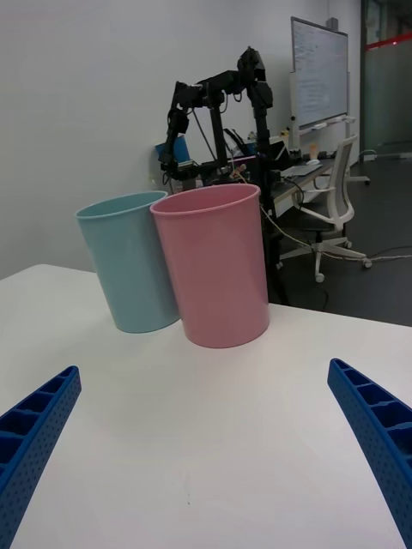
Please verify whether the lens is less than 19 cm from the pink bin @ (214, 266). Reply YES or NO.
NO

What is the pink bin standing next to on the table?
The pink bin is standing next to a light blue bin.

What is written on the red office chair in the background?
The office chair is white, not red, and no writing is visible on it.

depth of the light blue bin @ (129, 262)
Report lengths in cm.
roughly 54.9 cm

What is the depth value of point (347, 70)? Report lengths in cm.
roughly 413.2 cm

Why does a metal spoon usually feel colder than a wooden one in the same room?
Metal conducts heat away from your hand faster than wood does.

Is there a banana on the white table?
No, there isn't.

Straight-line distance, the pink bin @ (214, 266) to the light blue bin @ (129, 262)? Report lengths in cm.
roughly 15.9 cm

